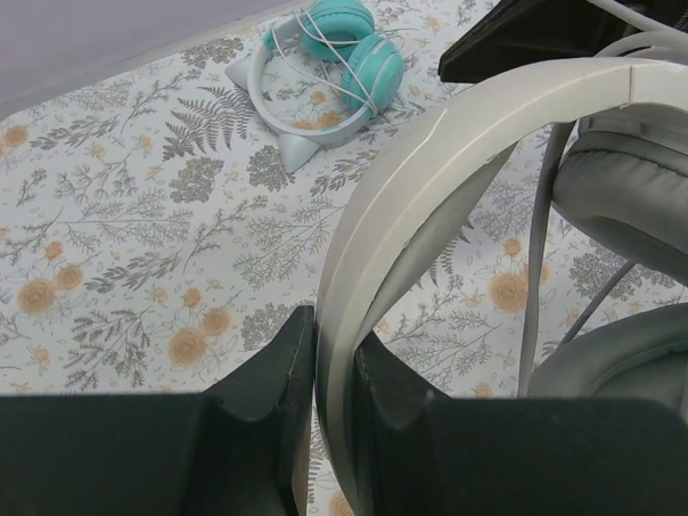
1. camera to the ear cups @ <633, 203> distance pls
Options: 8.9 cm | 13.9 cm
13.9 cm
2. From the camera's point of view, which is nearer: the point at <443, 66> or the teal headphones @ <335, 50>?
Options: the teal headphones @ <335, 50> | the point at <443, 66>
the point at <443, 66>
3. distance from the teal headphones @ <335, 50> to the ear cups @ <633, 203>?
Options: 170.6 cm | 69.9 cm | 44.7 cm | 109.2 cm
44.7 cm
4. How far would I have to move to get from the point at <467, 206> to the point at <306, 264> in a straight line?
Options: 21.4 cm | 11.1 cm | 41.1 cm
41.1 cm
